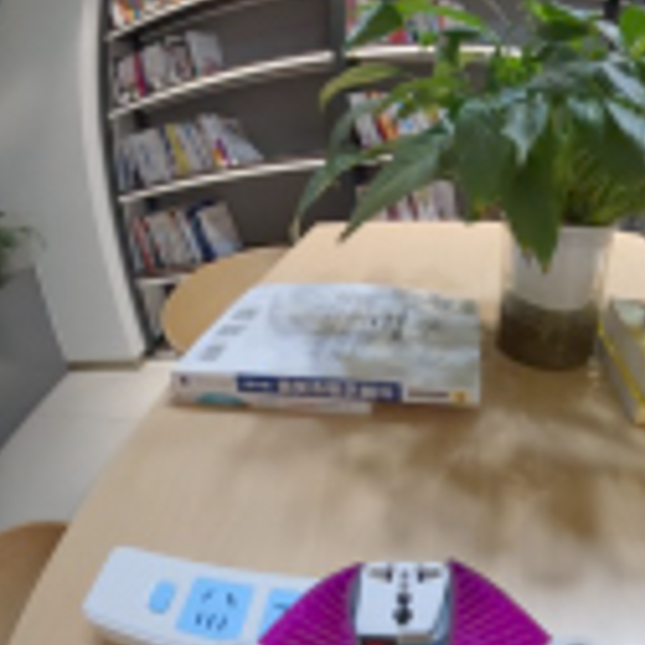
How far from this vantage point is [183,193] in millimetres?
2126

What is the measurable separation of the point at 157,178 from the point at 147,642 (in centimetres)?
208.2

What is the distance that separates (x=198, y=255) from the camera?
2.077m

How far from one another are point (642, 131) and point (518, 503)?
0.227 meters

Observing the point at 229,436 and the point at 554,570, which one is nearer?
the point at 554,570

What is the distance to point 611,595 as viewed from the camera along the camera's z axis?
16.7 cm

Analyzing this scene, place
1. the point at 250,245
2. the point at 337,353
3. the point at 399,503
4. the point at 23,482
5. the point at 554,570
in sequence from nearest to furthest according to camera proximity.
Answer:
the point at 554,570, the point at 399,503, the point at 337,353, the point at 23,482, the point at 250,245

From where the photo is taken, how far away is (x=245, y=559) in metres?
0.235

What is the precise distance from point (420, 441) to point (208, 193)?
2.034 m

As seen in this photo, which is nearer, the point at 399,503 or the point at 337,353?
the point at 399,503

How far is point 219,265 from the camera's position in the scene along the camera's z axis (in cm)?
81.6

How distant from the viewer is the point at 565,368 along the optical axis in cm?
35.5

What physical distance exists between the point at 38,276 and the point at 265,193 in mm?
1339

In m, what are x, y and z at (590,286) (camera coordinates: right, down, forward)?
(0.219, -0.038, 0.329)

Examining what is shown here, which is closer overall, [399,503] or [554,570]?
[554,570]

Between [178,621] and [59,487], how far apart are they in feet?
5.628

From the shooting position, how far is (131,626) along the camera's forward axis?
16.8cm

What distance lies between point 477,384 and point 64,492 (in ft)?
5.614

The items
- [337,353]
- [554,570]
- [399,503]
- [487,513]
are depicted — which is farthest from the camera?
[337,353]

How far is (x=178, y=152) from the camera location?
184.2cm

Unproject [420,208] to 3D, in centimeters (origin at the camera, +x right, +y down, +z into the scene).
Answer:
(37.4, -46.2, 174.0)

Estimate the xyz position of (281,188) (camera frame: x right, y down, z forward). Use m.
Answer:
(-0.203, -0.618, 2.013)

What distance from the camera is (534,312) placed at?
0.350 m
